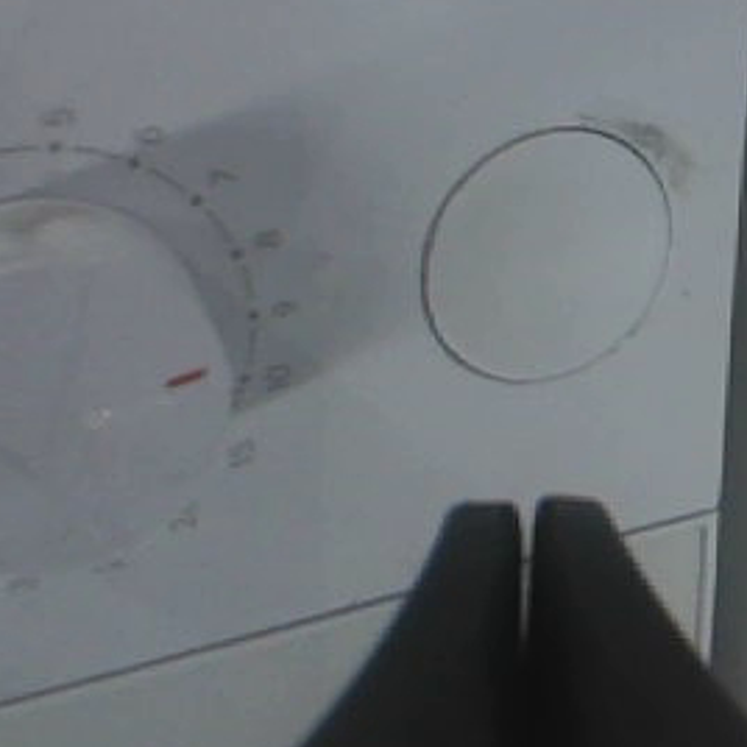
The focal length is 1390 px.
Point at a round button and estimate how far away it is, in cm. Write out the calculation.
Position in the image: (544, 255)
Endpoints: (457, 360), (639, 148)
Size in the image = √((639 − 457)² + (360 − 148)²) = 279 px
Physical size ≈ 3.6 cm
Distance from the camera = focal length × physical size ÷ size in the image = 1390 × 3.6 ÷ 279 = 17.9 cm
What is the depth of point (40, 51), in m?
0.148
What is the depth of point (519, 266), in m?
0.180
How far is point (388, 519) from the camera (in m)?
0.186
